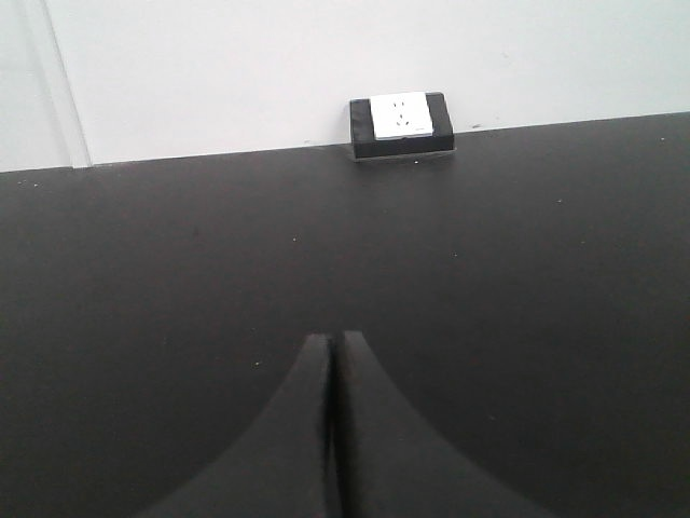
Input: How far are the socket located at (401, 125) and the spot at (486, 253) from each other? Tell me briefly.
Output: About 0.339 m apart.
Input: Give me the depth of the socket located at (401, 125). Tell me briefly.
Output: 0.775 m or so.
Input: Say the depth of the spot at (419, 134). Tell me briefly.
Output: Estimated at 0.766 m.
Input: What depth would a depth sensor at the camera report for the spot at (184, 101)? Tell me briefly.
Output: 0.821 m from the camera.
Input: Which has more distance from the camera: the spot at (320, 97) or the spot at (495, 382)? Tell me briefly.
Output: The spot at (320, 97) is deeper.
